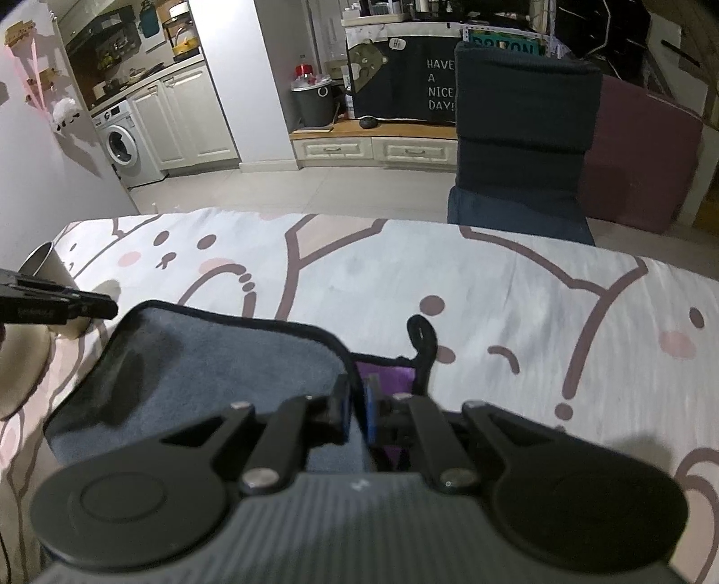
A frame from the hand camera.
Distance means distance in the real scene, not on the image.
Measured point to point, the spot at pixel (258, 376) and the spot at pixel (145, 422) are 4.0 in apart.
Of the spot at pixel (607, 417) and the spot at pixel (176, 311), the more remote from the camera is the spot at pixel (176, 311).
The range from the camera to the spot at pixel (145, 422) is 8.1 in.
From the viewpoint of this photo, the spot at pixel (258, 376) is 8.9 in away.
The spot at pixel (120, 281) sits 13.3 in from the camera.
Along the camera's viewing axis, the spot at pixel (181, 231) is 14.8 in out.
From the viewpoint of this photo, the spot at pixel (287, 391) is 7.9 in away.
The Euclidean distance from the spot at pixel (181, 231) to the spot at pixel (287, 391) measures 11.5 in.
